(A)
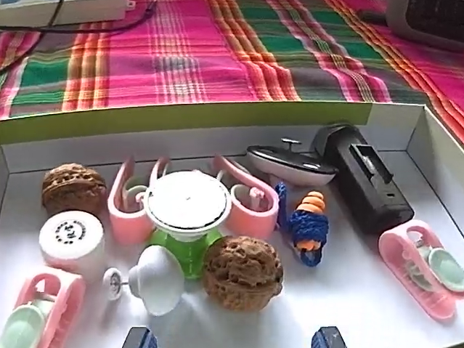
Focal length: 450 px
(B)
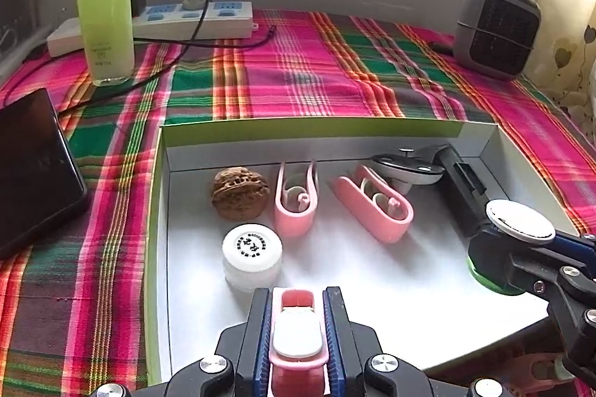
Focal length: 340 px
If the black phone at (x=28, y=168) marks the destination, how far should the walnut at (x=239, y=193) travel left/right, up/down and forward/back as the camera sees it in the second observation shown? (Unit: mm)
left by 151, then up by 20, then forward by 8
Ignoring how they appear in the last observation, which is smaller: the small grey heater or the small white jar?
small white jar
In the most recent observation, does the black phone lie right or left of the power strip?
left
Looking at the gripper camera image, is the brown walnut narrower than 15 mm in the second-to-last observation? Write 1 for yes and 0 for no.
0
